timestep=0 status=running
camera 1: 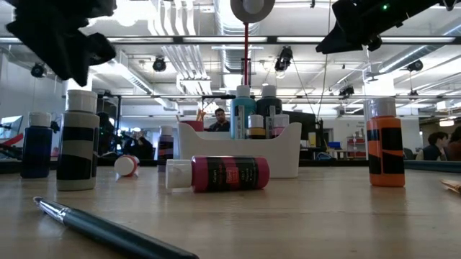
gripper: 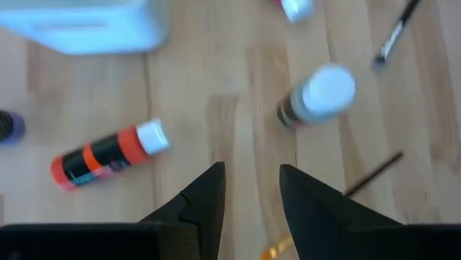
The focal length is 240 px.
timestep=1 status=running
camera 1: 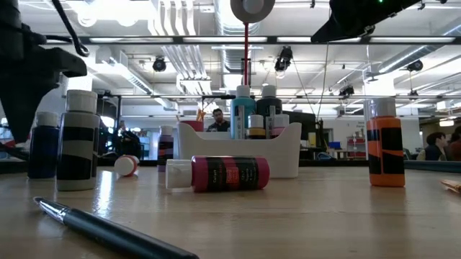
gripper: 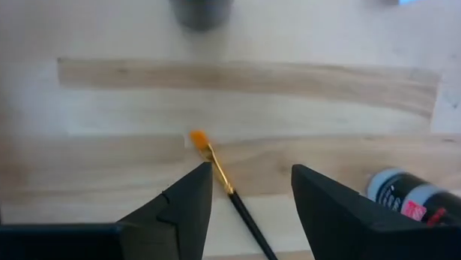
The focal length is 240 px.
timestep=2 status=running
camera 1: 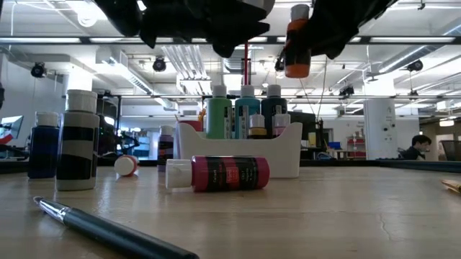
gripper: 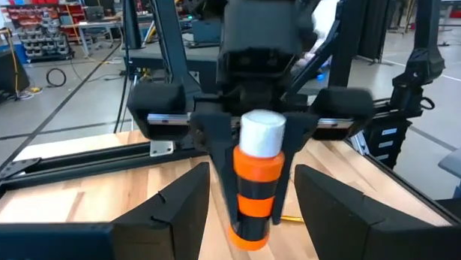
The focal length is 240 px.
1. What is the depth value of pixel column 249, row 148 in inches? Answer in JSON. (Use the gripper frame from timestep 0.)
{"value_in": 9.4}
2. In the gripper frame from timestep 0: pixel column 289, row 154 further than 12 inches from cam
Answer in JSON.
{"value": false}
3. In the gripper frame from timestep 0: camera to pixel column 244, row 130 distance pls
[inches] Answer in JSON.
{"value_in": 9.5}
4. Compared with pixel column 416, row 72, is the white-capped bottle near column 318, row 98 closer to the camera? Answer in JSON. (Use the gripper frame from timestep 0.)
{"value": true}
